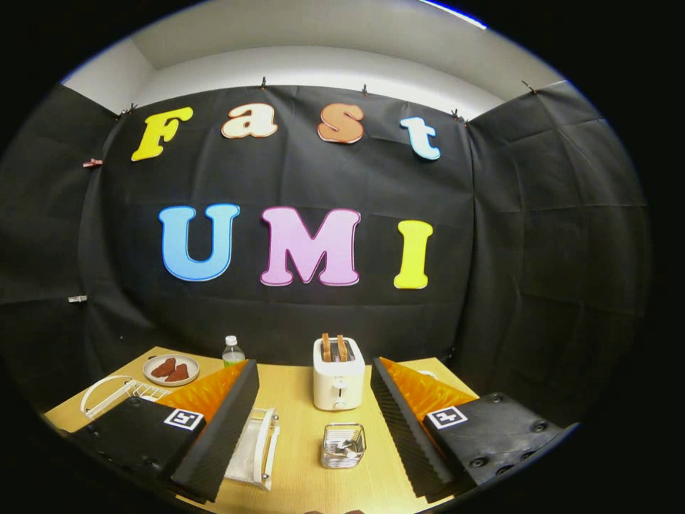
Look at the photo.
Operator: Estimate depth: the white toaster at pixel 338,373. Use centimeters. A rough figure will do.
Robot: 46
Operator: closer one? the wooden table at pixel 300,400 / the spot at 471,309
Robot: wooden table at pixel 300,400
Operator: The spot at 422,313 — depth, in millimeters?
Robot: 927
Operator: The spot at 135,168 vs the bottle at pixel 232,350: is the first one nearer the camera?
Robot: No
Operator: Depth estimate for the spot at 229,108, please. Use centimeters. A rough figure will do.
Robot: 73
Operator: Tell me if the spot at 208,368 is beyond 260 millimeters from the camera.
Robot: Yes
